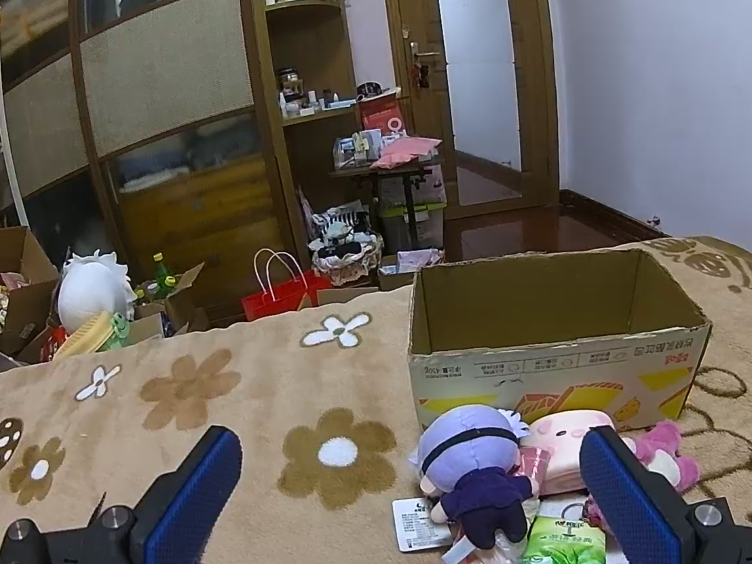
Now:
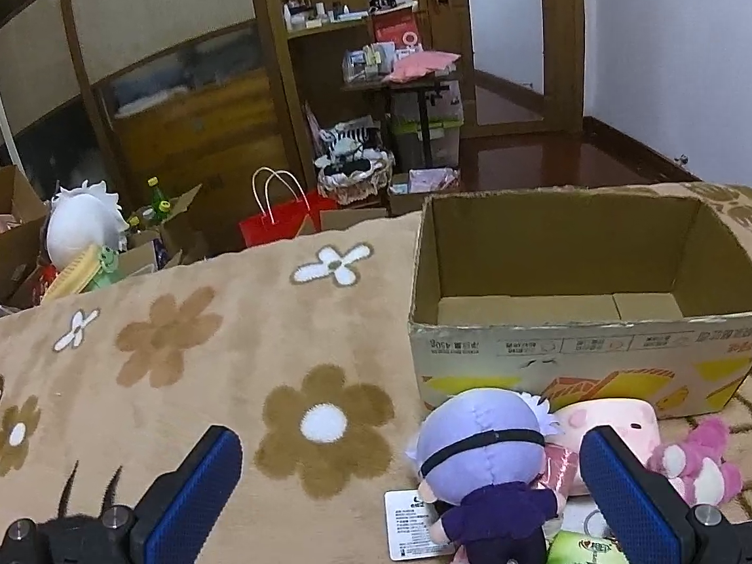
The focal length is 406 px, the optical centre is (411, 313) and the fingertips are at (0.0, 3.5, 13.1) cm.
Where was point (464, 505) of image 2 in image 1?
[456, 489]
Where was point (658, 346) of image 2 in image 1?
[601, 361]
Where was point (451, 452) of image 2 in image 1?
[443, 448]
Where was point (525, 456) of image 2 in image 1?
[502, 448]
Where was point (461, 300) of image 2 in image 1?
[447, 352]
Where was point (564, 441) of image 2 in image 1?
[535, 443]
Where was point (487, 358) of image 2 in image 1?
[468, 380]
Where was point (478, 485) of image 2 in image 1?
[466, 470]
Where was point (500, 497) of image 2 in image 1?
[484, 479]
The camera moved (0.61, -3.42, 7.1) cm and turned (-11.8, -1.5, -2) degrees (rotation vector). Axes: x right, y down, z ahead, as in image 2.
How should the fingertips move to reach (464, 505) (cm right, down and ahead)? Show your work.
Match in image 1: (456, 489)
Lens distortion: large, but it mostly cancels out here
With the camera's turn undone = (456, 489) rotated by (11.8, 1.5, 2) degrees = (459, 398)
Shift in y = 398 - 505 = -107 px
Pixels from centre = 398 - 313 = 85 px
Depth = (focal length × move down - pixels from centre × move ahead) / shift = (406 × (-3.42) - 85 × 7.1) / (-107) = (-1388.52 - 603.5) / (-107) = -1992.02 / (-107) = 18.6 cm
Right of the camera ≈ 2.6 cm
Down from the camera ≈ 9.6 cm
Offset = (right, down, depth) - fingertips = (2.6, 9.6, 18.6) - (0.0, 3.5, 13.1) = (2.6, 6.1, 5.5) cm
Would closing now pinch that exact spot? no
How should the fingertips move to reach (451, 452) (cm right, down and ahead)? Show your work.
Match in image 1: (443, 448)
Lens distortion: small
With the camera's turn undone = (443, 448) rotated by (11.8, 1.5, 2) degrees = (449, 361)
Shift in y = 361 - 452 = -91 px
Pixels from centre = 361 - 313 = 48 px
Depth = (focal length × move down - pixels from centre × move ahead) / shift = (406 × (-3.42) - 48 × 7.1) / (-91) = (-1388.52 - 340.8) / (-91) = -1729.32 / (-91) = 19.0 cm
Right of the camera ≈ 1.9 cm
Down from the camera ≈ 6.8 cm
Offset = (right, down, depth) - fingertips = (1.9, 6.8, 19.0) - (0.0, 3.5, 13.1) = (1.9, 3.3, 5.9) cm
Would closing now pinch that exact spot? no
